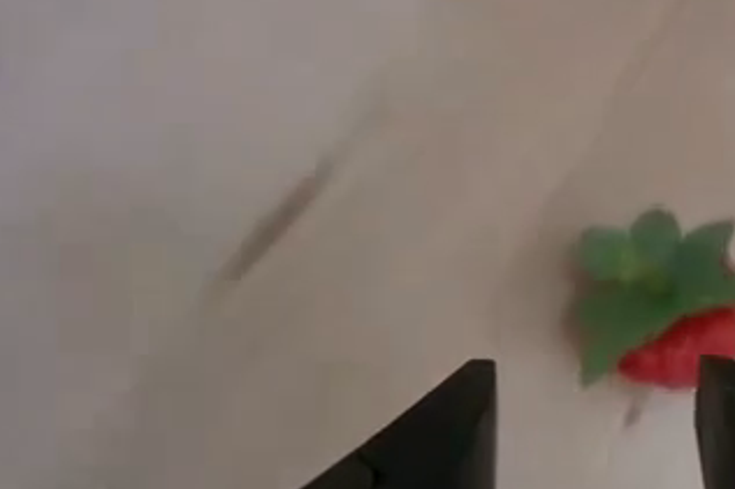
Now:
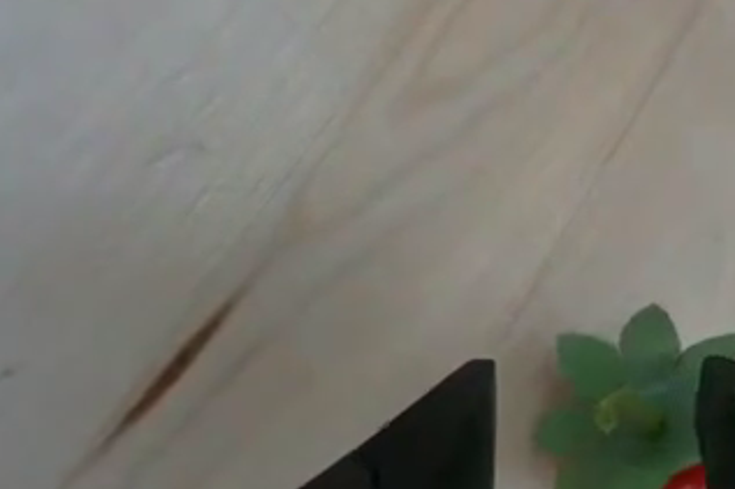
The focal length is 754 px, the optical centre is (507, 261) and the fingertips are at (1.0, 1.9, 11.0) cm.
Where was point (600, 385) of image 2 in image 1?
[615, 270]
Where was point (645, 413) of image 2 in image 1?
[657, 280]
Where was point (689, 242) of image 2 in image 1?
[699, 152]
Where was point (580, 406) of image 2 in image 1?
[600, 289]
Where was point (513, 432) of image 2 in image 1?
[546, 314]
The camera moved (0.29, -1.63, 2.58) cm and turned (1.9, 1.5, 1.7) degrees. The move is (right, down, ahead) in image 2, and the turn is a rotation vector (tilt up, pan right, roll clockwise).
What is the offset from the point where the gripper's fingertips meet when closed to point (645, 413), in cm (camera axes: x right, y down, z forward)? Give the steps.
In image 1: (657, 280)
Lens distortion: small
Without the rotation = (657, 280) rotated by (-1.9, -1.5, -1.7) degrees = (638, 301)
Disparity in y = 301 - 413 = -112 px
Pixels from centre = 301 - 261 = 40 px
Depth = (focal length * move down - pixels from centre * move ahead) / disparity = (754 * (-1.63) - 40 * 2.58) / (-112) = (-1229.02 - 103.2) / (-112) = -1332.22 / (-112) = 11.9 cm
Right of the camera = (x - centre x) * depth / focal length = (645 - 507) * 11.9 / 754 = 2.2 cm
Down from the camera = (y - centre y) * depth / focal length = (413 - 261) * 11.9 / 754 = 2.4 cm
Offset = (right, down, depth) - fingertips = (2.2, 2.4, 11.9) - (1.0, 1.9, 11.0) = (1.2, 0.5, 0.9) cm
Between the fingers? maybe
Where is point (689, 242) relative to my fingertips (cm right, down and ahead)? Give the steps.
In image 1: (699, 152)
Lens distortion: small
Without the rotation = (699, 152) rotated by (-1.9, -1.5, -1.7) degrees = (674, 173)
Disparity in y = 173 - 242 = -69 px
Pixels from centre = 173 - 261 = -88 px
Depth = (focal length * move down - pixels from centre * move ahead) / disparity = (754 * (-1.63) - (-88) * 2.58) / (-69) = (-1229.02 - (-227.04)) / (-69) = -1001.98 / (-69) = 14.5 cm
Right of the camera = (x - centre x) * depth / focal length = (689 - 507) * 14.5 / 754 = 3.5 cm
Down from the camera = (y - centre y) * depth / focal length = (242 - 261) * 14.5 / 754 = -0.4 cm
Offset = (right, down, depth) - fingertips = (3.5, -0.4, 14.5) - (1.0, 1.9, 11.0) = (2.5, -2.3, 3.5) cm
Between the fingers? no
